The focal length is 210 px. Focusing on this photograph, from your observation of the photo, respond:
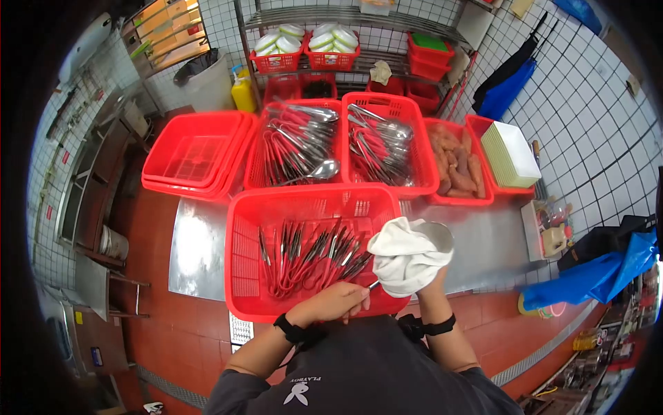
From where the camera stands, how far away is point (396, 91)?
1.798 metres

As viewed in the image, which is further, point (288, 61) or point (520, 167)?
point (288, 61)

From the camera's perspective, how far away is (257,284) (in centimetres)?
61.8

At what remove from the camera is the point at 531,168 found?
0.678 meters

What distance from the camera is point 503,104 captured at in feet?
3.426

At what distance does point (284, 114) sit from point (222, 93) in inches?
64.15

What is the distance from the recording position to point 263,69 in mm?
1363

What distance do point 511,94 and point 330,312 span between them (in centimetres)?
165.0

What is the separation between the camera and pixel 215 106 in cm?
172.2

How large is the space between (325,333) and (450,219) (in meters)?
0.667

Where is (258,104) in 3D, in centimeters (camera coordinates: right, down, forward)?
(-90.3, -108.4, 176.4)

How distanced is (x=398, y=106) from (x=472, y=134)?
0.389m

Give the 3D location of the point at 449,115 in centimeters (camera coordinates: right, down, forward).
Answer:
(101.5, -100.2, 182.8)

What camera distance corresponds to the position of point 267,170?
74.2 centimetres

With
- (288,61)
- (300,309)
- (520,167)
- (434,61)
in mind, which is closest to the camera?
(300,309)

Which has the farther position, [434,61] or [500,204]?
[434,61]

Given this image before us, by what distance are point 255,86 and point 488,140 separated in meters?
1.928

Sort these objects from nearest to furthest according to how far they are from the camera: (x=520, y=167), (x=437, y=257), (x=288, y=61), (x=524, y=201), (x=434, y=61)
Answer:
(x=437, y=257) < (x=520, y=167) < (x=524, y=201) < (x=288, y=61) < (x=434, y=61)

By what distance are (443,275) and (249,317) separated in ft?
1.452

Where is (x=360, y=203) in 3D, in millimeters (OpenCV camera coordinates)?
(37, -37, 729)

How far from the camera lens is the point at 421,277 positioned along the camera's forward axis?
0.306 metres

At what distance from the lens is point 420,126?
76.7 cm
